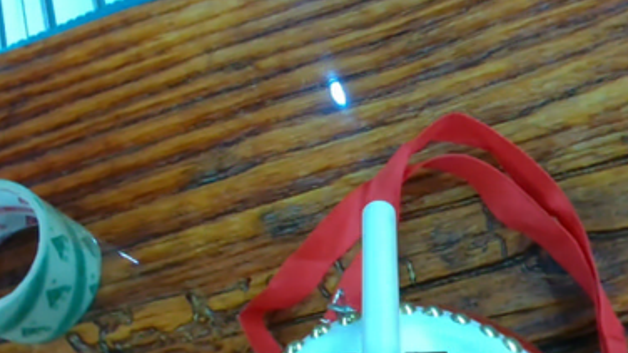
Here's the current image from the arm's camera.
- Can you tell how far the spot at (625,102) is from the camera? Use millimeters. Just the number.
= 460
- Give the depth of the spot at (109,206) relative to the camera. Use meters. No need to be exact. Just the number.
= 0.52
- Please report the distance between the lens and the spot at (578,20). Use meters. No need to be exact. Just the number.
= 0.49
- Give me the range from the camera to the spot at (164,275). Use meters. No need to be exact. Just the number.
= 0.49
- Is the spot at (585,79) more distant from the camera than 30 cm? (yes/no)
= yes
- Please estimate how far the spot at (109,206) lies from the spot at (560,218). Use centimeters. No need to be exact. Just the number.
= 29
